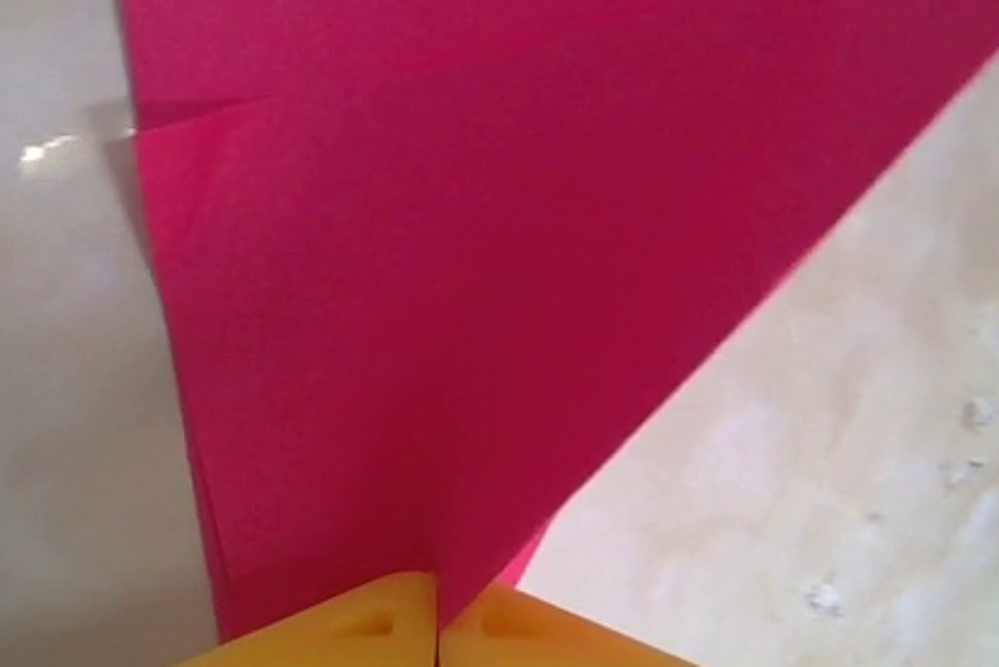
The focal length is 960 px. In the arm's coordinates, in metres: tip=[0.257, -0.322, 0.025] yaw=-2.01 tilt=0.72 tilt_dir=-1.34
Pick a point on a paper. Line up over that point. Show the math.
Paper: at (541, 1)
Going straight down, the gripper lands at: (381, 588)
Gap right in the image ≈ 0.020 m
Gap up in the image ≈ 0.066 m
Image right, in the arm's axes = (cos(yaw), sin(yaw)) = (cos(-2.01), sin(-2.01)) = (-0.425, -0.905)
Image up, in the arm's axes = (-sin(yaw), cos(yaw)) = (0.905, -0.425)
Move = gap right × image right + gap up × image up = 0.020 × (-0.425, -0.905) + 0.066 × (0.905, -0.425) = (0.051, -0.046) m
New position = tip + move = (0.257, -0.322) + (0.051, -0.046) = (0.308, -0.368) m
Length of the move = √(0.051² + (-0.046)²) = 0.069 m
Already lined up (within 0.02 m)? 0.069 ≥ 0.02, so no
